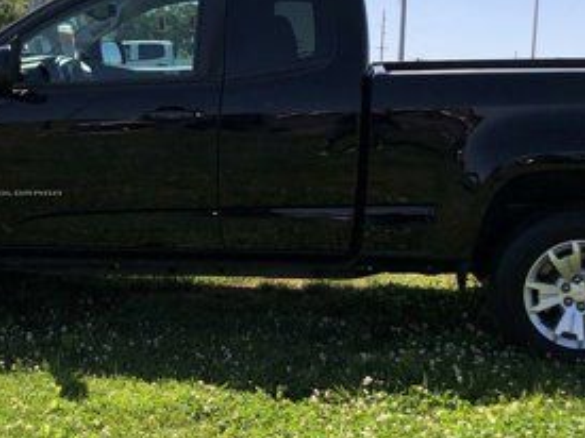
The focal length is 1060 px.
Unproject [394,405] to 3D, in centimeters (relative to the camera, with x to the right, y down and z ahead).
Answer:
(46, 83, 477)

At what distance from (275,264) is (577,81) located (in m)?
1.78

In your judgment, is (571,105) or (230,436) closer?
(230,436)

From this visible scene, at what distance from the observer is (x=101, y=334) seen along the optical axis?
5.80m

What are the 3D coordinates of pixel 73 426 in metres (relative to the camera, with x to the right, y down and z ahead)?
(-0.91, 0.86, 4.38)

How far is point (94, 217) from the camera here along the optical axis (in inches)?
219

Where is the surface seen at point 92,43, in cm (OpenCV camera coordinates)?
(-106, -93, 559)

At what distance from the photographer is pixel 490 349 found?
18.5 feet

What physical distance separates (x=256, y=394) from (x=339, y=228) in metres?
1.08

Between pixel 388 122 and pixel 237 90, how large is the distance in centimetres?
79

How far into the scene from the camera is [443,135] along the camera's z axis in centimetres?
535

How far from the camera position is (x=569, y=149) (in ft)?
17.3

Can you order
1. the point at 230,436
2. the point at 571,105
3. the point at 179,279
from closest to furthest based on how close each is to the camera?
the point at 230,436
the point at 571,105
the point at 179,279

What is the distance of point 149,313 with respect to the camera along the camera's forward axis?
20.7ft

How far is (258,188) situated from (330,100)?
58 cm

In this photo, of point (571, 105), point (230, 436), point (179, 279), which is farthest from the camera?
point (179, 279)

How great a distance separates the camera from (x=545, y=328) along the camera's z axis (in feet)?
18.1

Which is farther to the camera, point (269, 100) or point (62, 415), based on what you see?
point (269, 100)

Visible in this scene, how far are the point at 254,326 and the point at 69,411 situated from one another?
173cm

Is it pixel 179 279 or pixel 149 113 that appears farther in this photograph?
pixel 179 279

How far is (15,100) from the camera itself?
5522mm

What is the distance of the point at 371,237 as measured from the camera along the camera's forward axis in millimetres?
5493

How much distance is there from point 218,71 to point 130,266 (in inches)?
44.5
